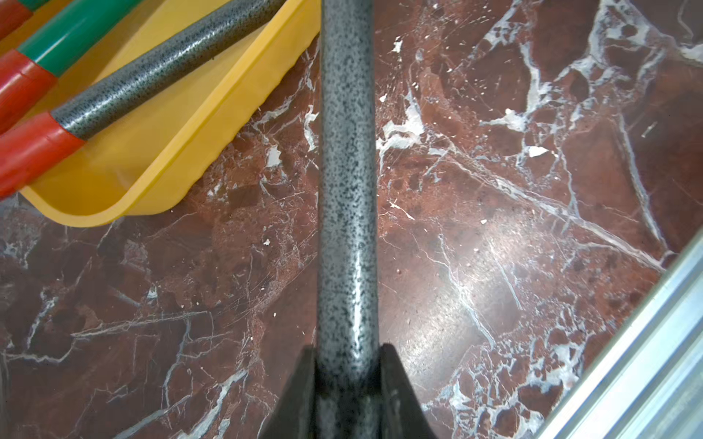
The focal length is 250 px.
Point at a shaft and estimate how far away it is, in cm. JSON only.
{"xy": [348, 407], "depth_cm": 7.8}
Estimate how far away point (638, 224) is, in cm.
22.2
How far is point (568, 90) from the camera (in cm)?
23.1
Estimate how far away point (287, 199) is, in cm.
24.0
